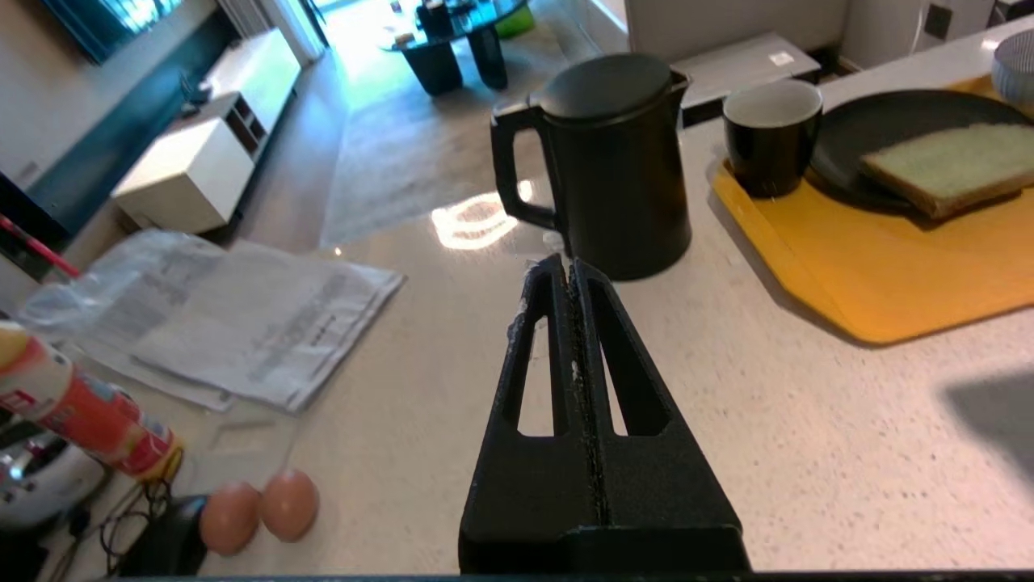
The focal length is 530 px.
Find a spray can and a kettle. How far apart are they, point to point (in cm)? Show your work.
Spray can: at (80, 403), depth ≈ 48.6 cm
Kettle: at (613, 162), depth ≈ 46.2 cm
Difference in the image plane ≈ 53.9 cm
Depth difference = 48.6 - 46.2 = 2.4 cm
Total distance = √(difference in the image plane² + depth difference²) = √(53.9² + 2.4²) = 54.0 cm
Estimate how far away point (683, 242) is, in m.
0.555
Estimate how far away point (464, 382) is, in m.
0.530
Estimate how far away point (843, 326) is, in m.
0.432
